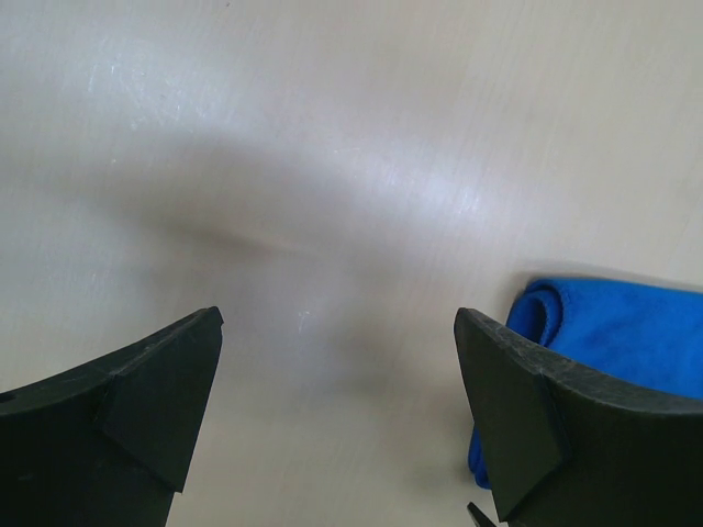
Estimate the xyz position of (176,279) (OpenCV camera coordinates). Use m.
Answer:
(-0.077, 0.006, 0.191)

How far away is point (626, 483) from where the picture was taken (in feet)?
0.196

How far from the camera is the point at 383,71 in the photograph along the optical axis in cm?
19.8

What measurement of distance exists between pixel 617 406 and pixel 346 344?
0.553ft

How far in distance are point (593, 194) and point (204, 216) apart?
222mm

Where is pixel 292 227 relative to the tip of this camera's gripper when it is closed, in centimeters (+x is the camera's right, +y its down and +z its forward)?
(-2.1, -3.4, 5.2)

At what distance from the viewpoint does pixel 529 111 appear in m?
0.229

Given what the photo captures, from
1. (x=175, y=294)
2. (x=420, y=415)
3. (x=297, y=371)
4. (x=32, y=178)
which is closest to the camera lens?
(x=32, y=178)

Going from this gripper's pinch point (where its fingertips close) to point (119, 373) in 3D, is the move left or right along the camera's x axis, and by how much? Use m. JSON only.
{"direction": "left", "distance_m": 0.042}

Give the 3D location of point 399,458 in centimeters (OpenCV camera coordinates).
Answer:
(2.9, 11.4, 25.6)

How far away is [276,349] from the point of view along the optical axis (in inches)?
8.40

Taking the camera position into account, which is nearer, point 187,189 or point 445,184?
point 187,189

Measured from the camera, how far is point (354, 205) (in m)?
0.209

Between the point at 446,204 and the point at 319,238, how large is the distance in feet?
0.229

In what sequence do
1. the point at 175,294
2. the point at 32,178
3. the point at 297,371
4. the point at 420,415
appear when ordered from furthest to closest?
the point at 420,415 > the point at 297,371 > the point at 175,294 > the point at 32,178

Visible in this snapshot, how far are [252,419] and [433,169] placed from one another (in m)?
0.156

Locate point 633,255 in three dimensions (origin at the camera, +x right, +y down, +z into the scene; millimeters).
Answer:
(186, -8, 281)

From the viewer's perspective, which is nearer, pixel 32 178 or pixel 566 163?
pixel 32 178

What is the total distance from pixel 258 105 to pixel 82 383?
136mm

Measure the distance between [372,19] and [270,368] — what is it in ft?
0.557

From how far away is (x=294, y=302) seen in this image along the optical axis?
211mm

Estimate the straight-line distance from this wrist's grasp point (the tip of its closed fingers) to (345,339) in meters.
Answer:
0.078

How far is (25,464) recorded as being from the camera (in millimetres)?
63

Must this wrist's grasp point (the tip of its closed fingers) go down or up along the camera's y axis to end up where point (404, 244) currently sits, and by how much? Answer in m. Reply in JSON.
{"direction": "up", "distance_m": 0.028}

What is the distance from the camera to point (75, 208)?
171 millimetres

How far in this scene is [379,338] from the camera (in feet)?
0.758

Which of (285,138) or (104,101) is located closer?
(104,101)
